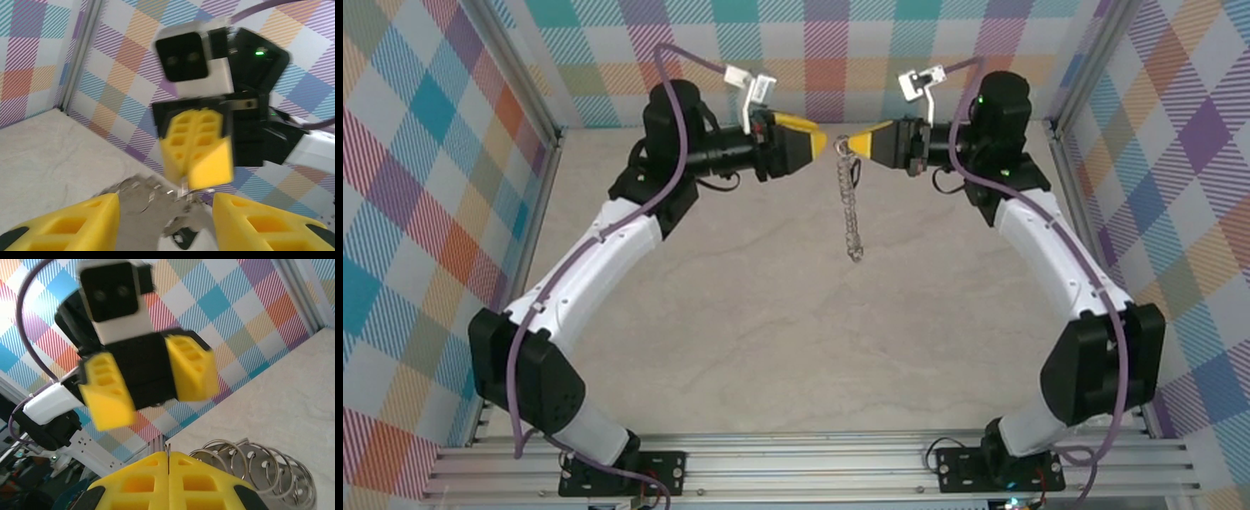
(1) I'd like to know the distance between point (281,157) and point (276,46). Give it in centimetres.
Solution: 13.4
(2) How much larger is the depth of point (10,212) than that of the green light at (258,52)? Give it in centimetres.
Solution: 19.0
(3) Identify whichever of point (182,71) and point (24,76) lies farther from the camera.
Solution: point (24,76)
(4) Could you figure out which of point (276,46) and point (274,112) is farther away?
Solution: point (274,112)
